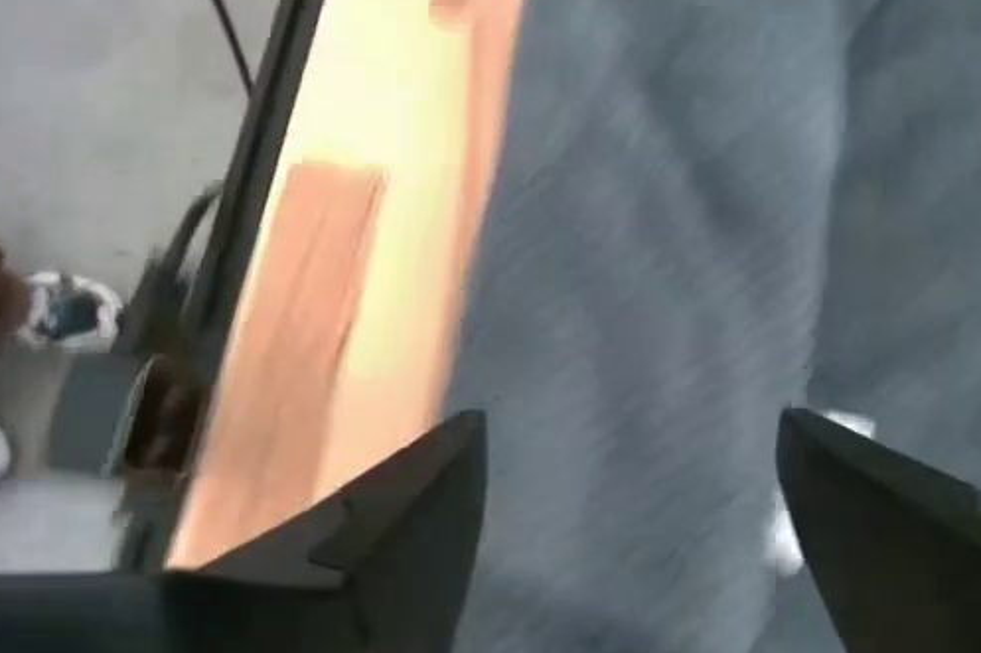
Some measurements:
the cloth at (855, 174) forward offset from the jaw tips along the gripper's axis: 19.3 cm
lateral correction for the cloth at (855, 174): right
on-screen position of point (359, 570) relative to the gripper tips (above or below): below
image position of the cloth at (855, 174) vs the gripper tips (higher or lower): higher
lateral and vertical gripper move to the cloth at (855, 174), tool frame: 10.8 cm right; 2.2 cm up
